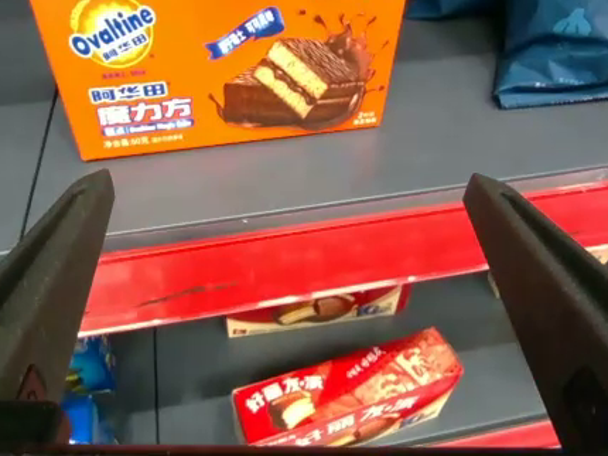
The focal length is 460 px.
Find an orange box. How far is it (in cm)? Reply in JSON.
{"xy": [219, 46], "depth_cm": 22.8}
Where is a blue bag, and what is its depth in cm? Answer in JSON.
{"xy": [601, 17], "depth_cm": 26.3}
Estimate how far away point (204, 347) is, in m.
0.62
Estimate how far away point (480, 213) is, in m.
0.12
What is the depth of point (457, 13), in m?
0.38
